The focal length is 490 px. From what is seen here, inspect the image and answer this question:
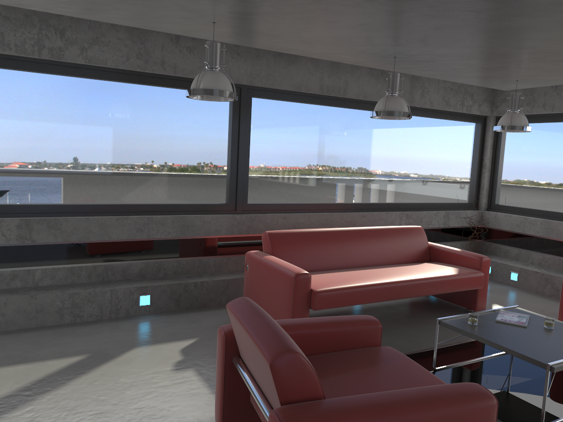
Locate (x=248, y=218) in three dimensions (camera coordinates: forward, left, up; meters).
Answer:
(5.75, 0.39, -0.09)

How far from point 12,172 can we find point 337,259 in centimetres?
337

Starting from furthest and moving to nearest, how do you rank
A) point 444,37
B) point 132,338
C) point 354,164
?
point 354,164
point 132,338
point 444,37

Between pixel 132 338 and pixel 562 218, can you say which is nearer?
pixel 132 338

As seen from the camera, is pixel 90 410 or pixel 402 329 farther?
pixel 402 329

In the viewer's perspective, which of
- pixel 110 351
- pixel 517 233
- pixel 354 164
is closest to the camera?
pixel 110 351

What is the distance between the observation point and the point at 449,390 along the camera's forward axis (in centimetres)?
216

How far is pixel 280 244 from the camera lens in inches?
199

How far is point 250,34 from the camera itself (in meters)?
3.96

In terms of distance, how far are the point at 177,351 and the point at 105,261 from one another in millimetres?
1468

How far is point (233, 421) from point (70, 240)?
285cm

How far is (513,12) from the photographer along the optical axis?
3.08 meters

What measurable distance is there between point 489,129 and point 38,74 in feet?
20.7

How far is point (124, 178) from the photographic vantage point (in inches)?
203

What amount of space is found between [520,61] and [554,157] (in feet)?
10.1

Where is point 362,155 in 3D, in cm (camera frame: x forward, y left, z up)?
(665, -110, 76)

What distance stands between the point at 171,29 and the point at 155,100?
4.48 feet

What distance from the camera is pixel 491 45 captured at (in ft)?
12.9

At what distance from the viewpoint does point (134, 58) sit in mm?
4906

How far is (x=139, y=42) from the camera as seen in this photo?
4.91 meters

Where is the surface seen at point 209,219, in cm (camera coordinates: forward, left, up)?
(551, 81, -10)

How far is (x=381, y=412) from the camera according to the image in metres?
1.97

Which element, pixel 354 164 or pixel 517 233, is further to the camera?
pixel 517 233
